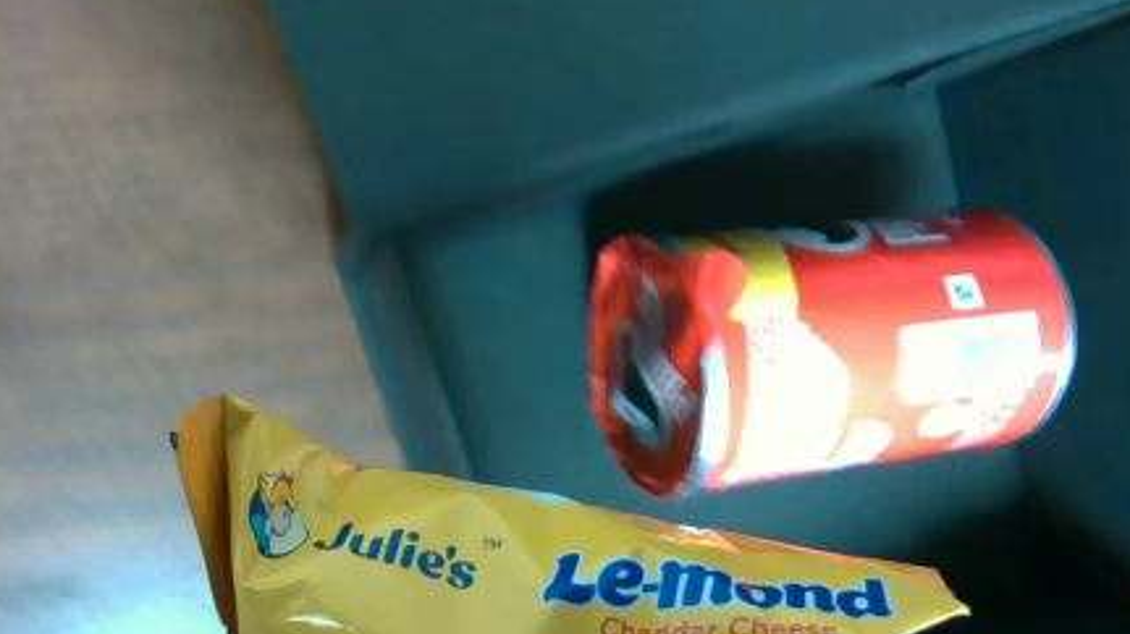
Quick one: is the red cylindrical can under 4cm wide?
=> no
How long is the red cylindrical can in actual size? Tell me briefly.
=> Judging from the image, the red cylindrical can is about 11.9cm long.
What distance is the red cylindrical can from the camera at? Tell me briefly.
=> The estimated depth of the red cylindrical can from the camera is 18.9cm.
